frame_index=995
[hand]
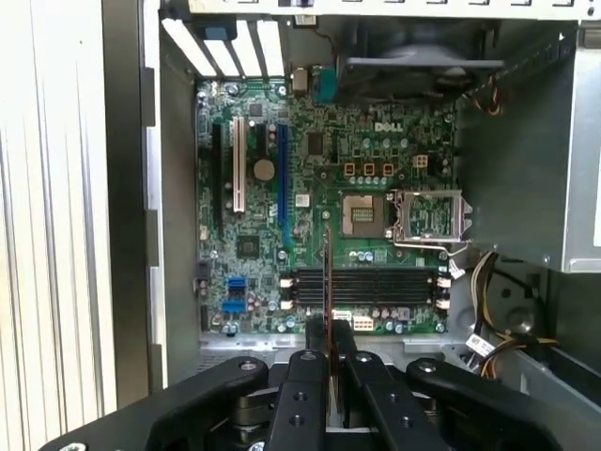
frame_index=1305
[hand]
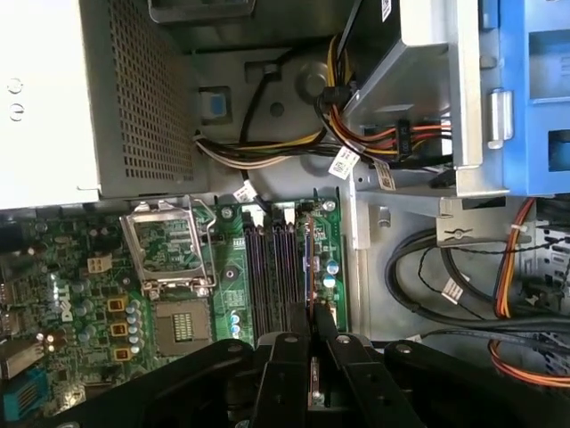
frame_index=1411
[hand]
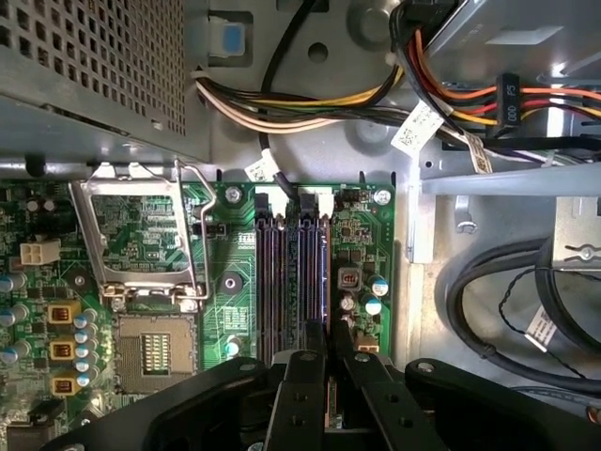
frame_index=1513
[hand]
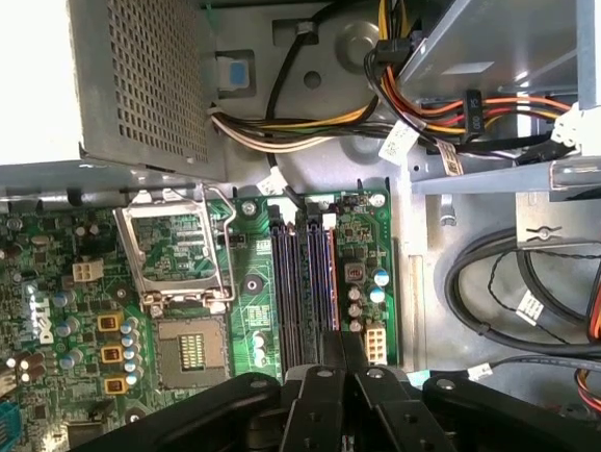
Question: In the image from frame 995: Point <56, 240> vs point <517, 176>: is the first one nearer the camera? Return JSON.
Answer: {"answer": false}

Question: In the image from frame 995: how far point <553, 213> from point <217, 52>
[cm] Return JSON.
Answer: {"answer_cm": 26.2}

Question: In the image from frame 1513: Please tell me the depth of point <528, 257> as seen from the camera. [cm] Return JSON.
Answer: {"answer_cm": 21.3}

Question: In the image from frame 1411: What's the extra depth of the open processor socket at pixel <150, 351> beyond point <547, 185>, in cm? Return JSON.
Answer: {"answer_cm": 9.7}

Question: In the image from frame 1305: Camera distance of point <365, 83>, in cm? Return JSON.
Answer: {"answer_cm": 15.1}

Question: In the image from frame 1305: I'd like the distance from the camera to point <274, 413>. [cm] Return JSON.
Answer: {"answer_cm": 7.5}

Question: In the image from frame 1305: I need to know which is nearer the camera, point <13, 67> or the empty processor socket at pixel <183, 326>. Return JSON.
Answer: {"answer": "point <13, 67>"}

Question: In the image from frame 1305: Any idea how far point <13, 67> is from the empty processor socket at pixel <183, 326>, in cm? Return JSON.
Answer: {"answer_cm": 19.5}

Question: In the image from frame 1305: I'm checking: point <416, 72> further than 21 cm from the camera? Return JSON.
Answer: {"answer": false}

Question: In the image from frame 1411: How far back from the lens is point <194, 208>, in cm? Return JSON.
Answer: {"answer_cm": 17.2}

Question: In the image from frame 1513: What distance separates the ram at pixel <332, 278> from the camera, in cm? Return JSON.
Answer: {"answer_cm": 20.1}

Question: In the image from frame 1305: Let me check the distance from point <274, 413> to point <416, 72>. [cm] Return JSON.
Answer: {"answer_cm": 11.7}

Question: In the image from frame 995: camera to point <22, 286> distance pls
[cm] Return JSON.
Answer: {"answer_cm": 37.7}

